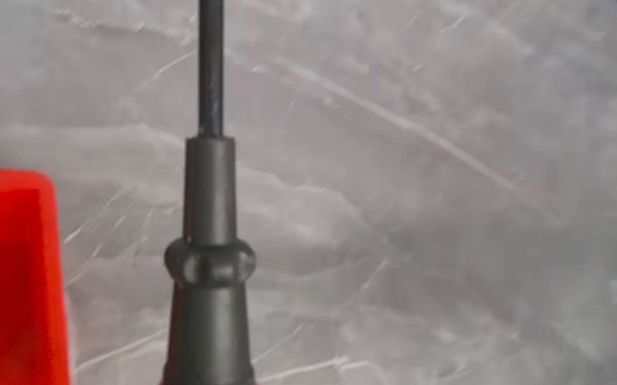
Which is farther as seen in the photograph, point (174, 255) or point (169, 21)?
point (169, 21)

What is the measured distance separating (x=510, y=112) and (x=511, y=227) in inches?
4.84

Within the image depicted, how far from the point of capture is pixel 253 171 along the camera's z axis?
0.323m

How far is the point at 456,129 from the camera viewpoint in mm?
447

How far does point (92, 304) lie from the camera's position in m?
0.238

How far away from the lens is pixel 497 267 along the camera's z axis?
1.312 ft

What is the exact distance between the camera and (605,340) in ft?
1.386

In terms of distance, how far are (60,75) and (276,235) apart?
0.168 metres

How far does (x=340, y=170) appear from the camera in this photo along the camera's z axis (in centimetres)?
36.2

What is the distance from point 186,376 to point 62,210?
0.689ft

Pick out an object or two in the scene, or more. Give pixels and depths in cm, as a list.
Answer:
- screwdriver (213, 325): 7.6 cm

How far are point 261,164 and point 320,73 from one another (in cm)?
10.7

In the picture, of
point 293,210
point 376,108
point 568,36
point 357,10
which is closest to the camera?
point 293,210

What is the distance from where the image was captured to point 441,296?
360mm

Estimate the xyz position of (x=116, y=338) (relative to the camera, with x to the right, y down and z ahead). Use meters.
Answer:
(-0.100, 0.071, 0.238)

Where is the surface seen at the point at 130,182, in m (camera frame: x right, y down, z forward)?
(-0.109, -0.006, 0.276)

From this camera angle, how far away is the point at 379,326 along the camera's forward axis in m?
0.324

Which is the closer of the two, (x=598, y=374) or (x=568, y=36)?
(x=598, y=374)
